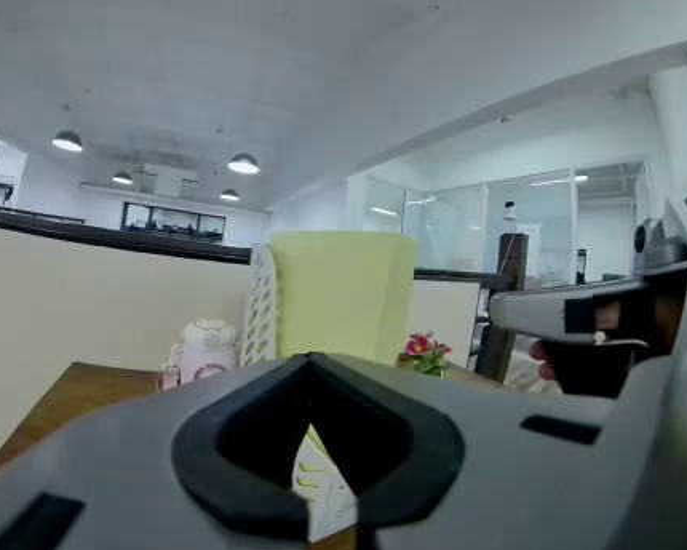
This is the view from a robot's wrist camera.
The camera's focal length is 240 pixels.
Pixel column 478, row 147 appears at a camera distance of 3.20 metres.
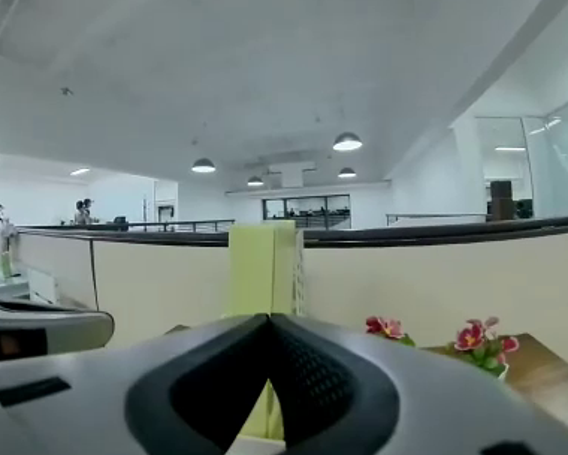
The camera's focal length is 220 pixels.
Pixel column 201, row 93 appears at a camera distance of 3.60 metres.
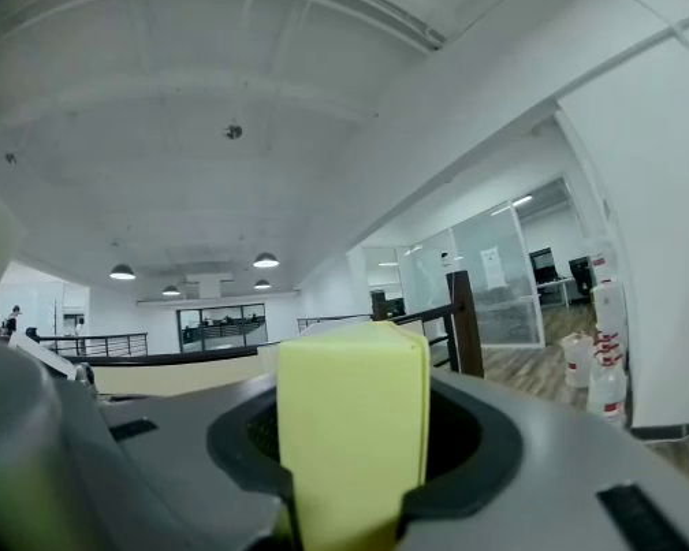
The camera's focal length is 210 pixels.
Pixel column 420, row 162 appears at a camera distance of 1.71 metres.
